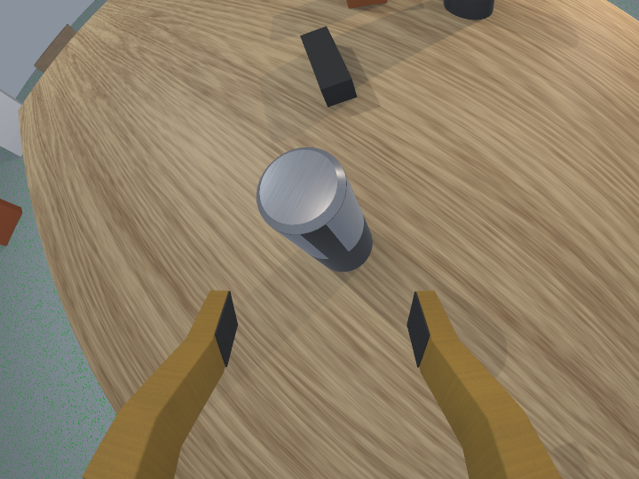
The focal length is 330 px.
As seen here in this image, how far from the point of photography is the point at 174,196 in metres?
0.374

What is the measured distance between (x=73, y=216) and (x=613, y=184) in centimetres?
73.8

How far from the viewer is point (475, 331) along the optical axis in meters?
0.250

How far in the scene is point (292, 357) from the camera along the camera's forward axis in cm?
28.6

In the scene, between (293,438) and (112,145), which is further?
(112,145)

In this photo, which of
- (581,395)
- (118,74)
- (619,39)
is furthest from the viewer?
(118,74)

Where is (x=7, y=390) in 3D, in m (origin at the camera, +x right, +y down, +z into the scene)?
(-2.156, 1.046, 1.343)

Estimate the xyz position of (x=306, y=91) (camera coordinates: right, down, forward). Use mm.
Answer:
(-15, -175, 361)

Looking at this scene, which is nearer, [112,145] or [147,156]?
[147,156]

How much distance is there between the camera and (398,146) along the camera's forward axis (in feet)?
1.023

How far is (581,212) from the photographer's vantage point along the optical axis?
0.801 feet

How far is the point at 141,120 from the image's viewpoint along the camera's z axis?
43.9 centimetres

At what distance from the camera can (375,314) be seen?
0.909 ft

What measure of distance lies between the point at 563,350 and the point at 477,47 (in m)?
0.346

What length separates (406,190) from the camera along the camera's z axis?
0.978ft

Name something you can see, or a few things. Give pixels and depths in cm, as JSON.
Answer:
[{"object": "can", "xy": [315, 208], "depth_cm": 17.0}, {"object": "block", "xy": [328, 66], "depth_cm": 32.3}]

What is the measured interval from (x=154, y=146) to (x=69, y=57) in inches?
27.98

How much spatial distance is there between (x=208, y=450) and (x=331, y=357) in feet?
0.569
